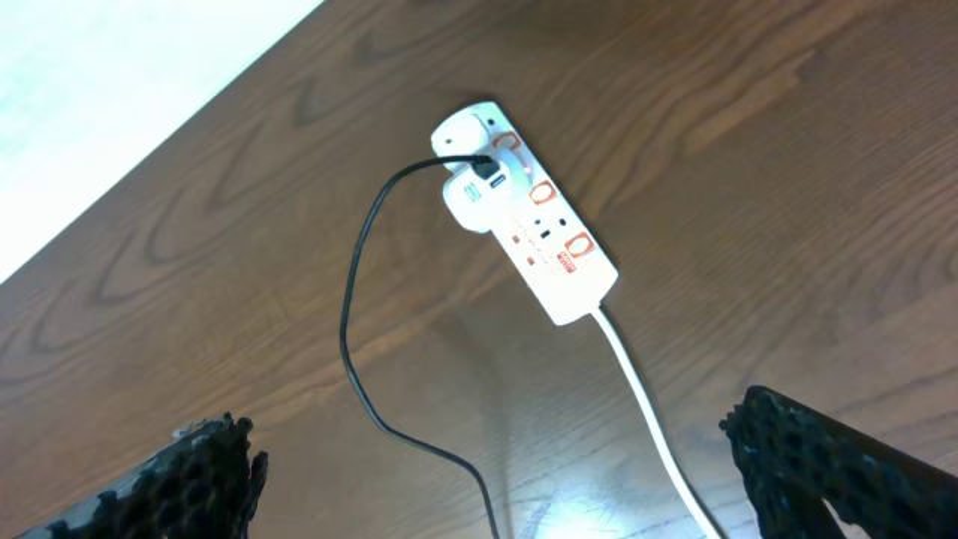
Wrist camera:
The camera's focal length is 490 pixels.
tool tip to the red switch near <542, 190>, distance please
A rough figure will do. Use a full sentence.
Measured at the fingertips, my distance to the red switch near <542, 190> is 0.33 metres.

From the tips of the fingers, how far forward along the approach axis is the adapter near <467, 202>? A rough figure will do. Use a full sentence.
For the fingertips to be even with the adapter near <467, 202>, the arm must advance 0.30 metres.

